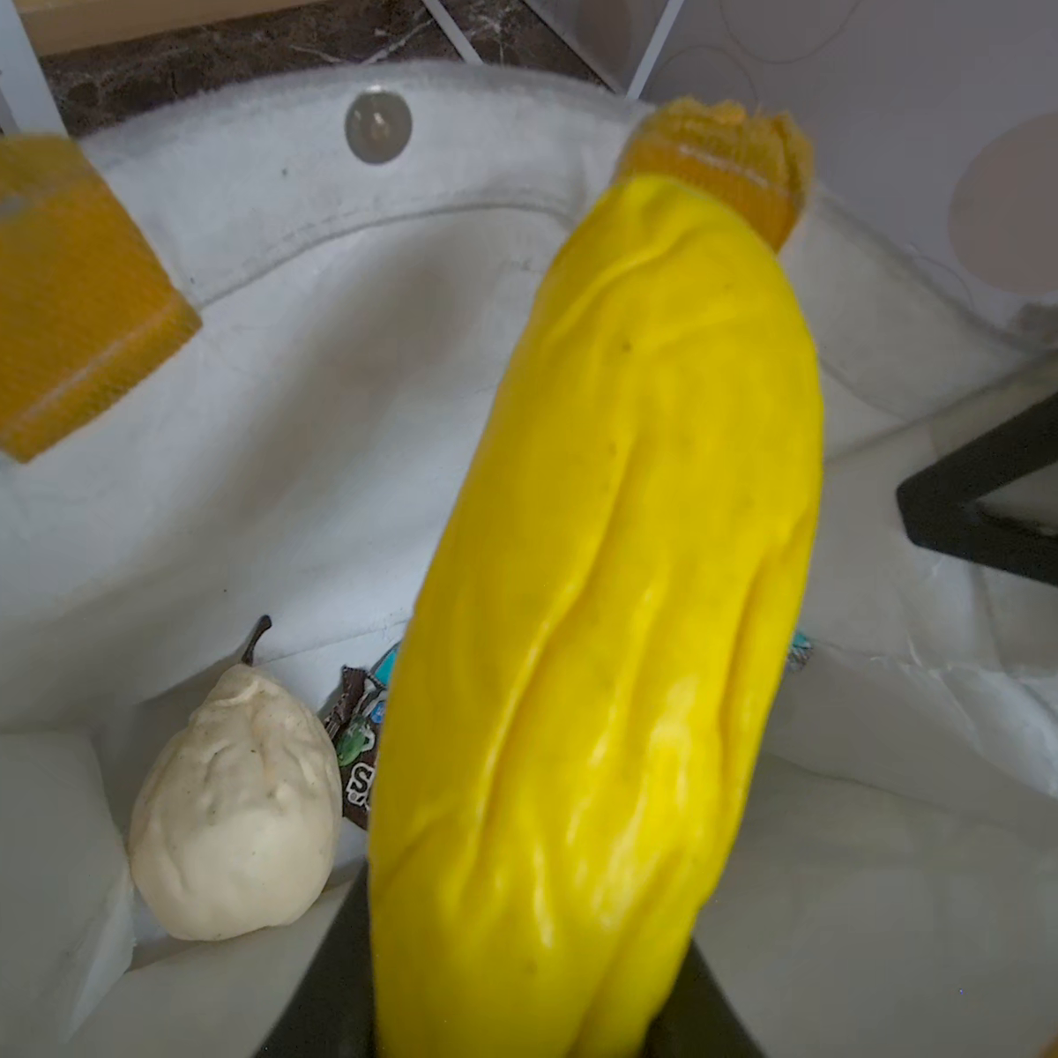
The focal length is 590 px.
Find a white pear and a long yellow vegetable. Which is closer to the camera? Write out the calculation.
White pear: at (231, 825), depth ≈ 19.2 cm
Long yellow vegetable: at (607, 596), depth ≈ 6.3 cm
Compare the depths: 6.3 < 19.2
Closer: long yellow vegetable
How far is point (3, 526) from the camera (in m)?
0.114
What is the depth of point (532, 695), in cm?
6.2
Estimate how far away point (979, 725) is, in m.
0.158
